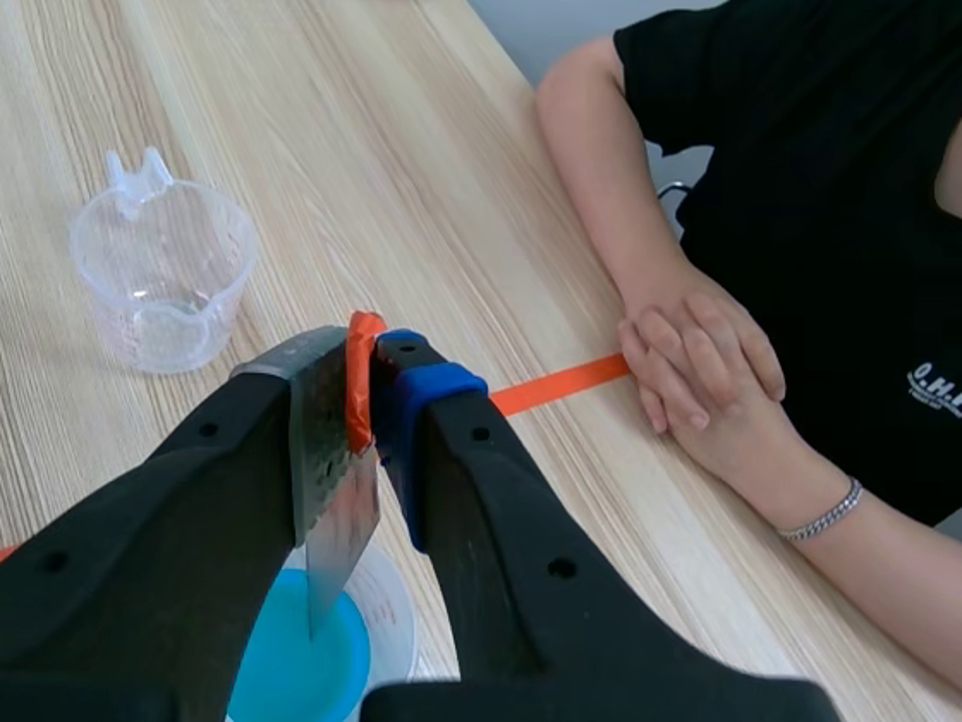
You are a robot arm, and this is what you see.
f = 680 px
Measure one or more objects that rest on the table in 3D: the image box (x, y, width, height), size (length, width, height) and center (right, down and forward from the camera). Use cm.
clear plastic measuring cup: [69, 148, 189, 225], [10.3, 9.1, 8.5], [-18.3, -4.7, 38.0] cm

